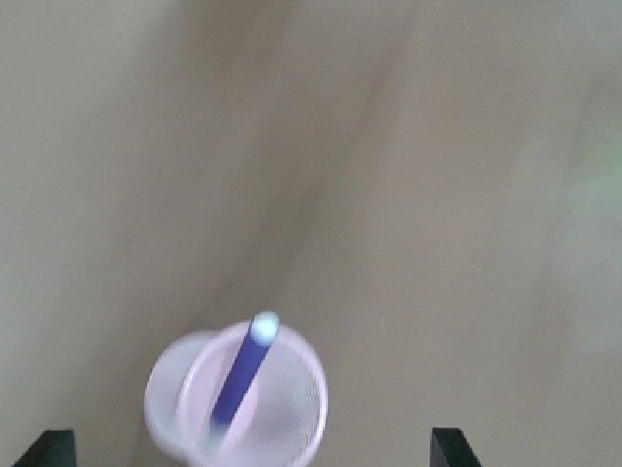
The distance from the camera to point x=398, y=104 is 21.9 in.
From the viewpoint of this photo, point x=373, y=98 is 21.4 in away.
Measured from the camera, point x=19, y=262 is 14.9 in away.
As for point x=376, y=371 and point x=166, y=262, the farther away is point x=376, y=371.
Judging by eye, point x=454, y=181 is 22.5 in from the camera.
Looking through the camera, point x=446, y=388 is about 20.5 in away.
